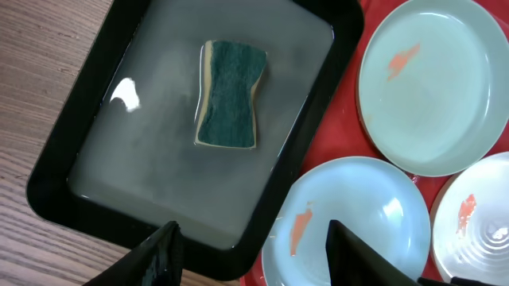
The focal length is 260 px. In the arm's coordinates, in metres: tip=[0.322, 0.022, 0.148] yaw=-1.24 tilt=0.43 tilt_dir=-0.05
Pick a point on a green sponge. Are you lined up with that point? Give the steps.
Green sponge: at (234, 60)
Going straight down, the gripper lands at: (226, 168)
Offset right in the image ≈ 0.004 m
Offset up in the image ≈ 0.095 m
Image right, in the arm's axes = (cos(yaw), sin(yaw)) = (cos(-1.24), sin(-1.24)) = (0.325, -0.946)
Image up, in the arm's axes = (-sin(yaw), cos(yaw)) = (0.946, 0.325)
Move = offset right · image right + offset up · image up = 0.004 · (0.325, -0.946) + 0.095 · (0.946, 0.325) = (0.091, 0.027) m
Goal = tip + move = (0.322, 0.022) + (0.091, 0.027) = (0.413, 0.049) m
Distance to move = √(0.091² + 0.027²) = 0.095 m
Lined up (within 0.02 m)? 0.095 ≥ 0.02, so no
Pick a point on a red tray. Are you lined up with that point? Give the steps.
Red tray: at (342, 140)
Going straight down, the gripper lands at: (226, 168)
Offset right in the image ≈ 0.120 m
Offset up in the image ≈ 0.027 m
Image right, in the arm's axes = (cos(yaw), sin(yaw)) = (cos(-1.24), sin(-1.24)) = (0.325, -0.946)
Image up, in the arm's axes = (-sin(yaw), cos(yaw)) = (0.946, 0.325)
Move = offset right · image right + offset up · image up = 0.120 · (0.325, -0.946) + 0.027 · (0.946, 0.325) = (0.065, -0.105) m
Goal = tip + move = (0.322, 0.022) + (0.065, -0.105) = (0.387, -0.083) m
Distance to move = √(0.065² + (-0.105)²) = 0.123 m
Lined up (within 0.02 m)? 0.123 ≥ 0.02, so no
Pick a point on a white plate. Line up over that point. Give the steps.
White plate: at (433, 83)
Going straight down, the gripper lands at: (226, 168)
Offset right in the image ≈ 0.227 m
Offset up in the image ≈ 0.091 m
Image right, in the arm's axes = (cos(yaw), sin(yaw)) = (cos(-1.24), sin(-1.24)) = (0.325, -0.946)
Image up, in the arm's axes = (-sin(yaw), cos(yaw)) = (0.946, 0.325)
Move = offset right · image right + offset up · image up = 0.227 · (0.325, -0.946) + 0.091 · (0.946, 0.325) = (0.160, -0.185) m
Goal = tip + move = (0.322, 0.022) + (0.160, -0.185) = (0.482, -0.163) m
Distance to move = √(0.160² + (-0.185)²) = 0.245 m
Lined up already (within 0.02 m)? 0.245 ≥ 0.02, so no
